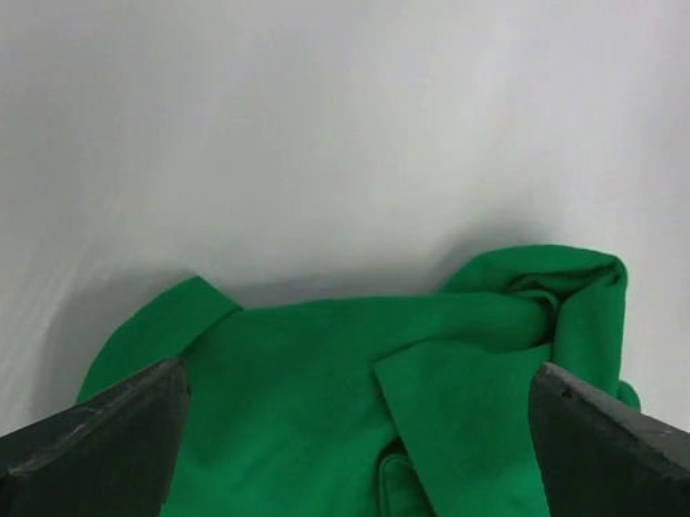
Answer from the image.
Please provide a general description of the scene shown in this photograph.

A crumpled piece of green fabric lies on a plain, pale surface, occupying much of the lower part of the view. Its folds and raised edges cast soft shadows on the surface. Two dark gripper jaws extend into the frame from the lower left and lower right corners.

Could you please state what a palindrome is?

A palindrome is a word or phrase that reads the same forwards and backwards, such as "level".

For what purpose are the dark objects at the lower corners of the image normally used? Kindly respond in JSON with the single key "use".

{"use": "grasping and holding objects"}

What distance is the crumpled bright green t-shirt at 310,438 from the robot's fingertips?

Around 10.6 cm

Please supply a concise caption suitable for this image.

Crumpled green cloth on a pale surface

